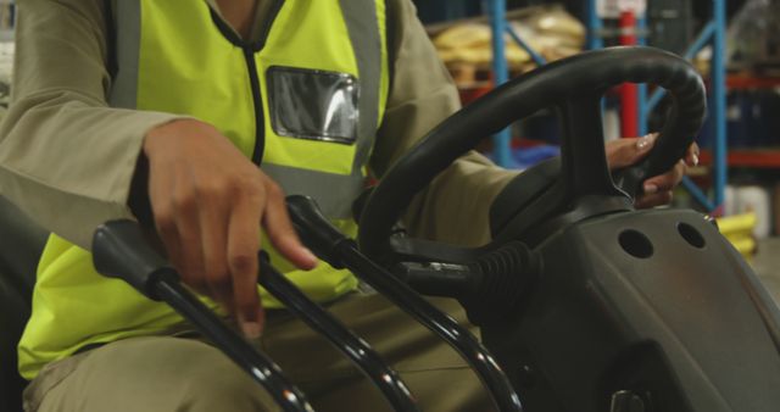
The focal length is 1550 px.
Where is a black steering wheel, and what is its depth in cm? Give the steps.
Position in the image: (575, 149)
Edge pixels: (361, 217), (702, 83)
Apparent span = √((702 - 361)² + (217 - 83)²) = 366 px
True span ≈ 30.5 cm
Depth = focal length · true span / apparent span = 1550 · 30.5 / 366 = 129.2 cm
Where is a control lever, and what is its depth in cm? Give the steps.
Position in the image: (478, 279)
Edge pixels: (399, 278), (535, 278)
Apparent span = 535 - 399 = 136 px
True span ≈ 11.4 cm
Depth = focal length · true span / apparent span = 1550 · 11.4 / 136 = 129.9 cm
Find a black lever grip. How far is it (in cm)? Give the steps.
Position in the image: (129, 257)
Edge pixels: (96, 229), (176, 280)
Apparent span = √((176 - 96)² + (280 - 229)²) = 95 px
True span ≈ 7.0 cm
Depth = focal length · true span / apparent span = 1550 · 7.0 / 95 = 114.2 cm
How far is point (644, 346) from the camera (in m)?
1.219
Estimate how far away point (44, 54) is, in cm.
143.0
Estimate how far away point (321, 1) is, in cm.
173.0
